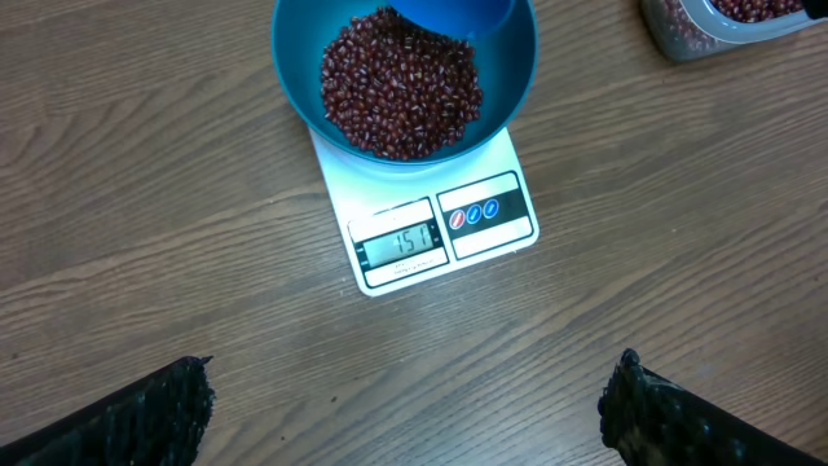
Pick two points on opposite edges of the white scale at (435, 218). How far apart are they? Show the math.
Physical size ≈ 15.2 cm
Opposite edges: (337, 215), (517, 160)
Apparent size = √((517 − 337)² + (215 − 160)²) = 188 px
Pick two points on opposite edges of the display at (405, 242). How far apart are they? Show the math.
Physical size ≈ 5.3 cm
Opposite edges: (366, 255), (430, 234)
Apparent size = √((430 − 366)² + (255 − 234)²) = 67 px
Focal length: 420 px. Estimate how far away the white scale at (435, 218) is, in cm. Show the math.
Distance from the camera = focal length × physical size ÷ apparent size = 420 × 15.2 ÷ 188 = 34.0 cm
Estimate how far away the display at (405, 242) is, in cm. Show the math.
Distance from the camera = focal length × physical size ÷ apparent size = 420 × 5.3 ÷ 67 = 33.2 cm
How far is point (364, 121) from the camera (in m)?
0.305
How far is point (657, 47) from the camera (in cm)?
38.6
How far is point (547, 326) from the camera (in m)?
0.351
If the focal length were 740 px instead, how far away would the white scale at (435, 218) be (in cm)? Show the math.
Distance from the camera = focal length × physical size ÷ apparent size = 740 × 15.2 ÷ 188 = 59.8 cm
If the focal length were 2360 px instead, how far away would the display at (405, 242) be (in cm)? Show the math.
Distance from the camera = focal length × physical size ÷ apparent size = 2360 × 5.3 ÷ 67 = 186.7 cm
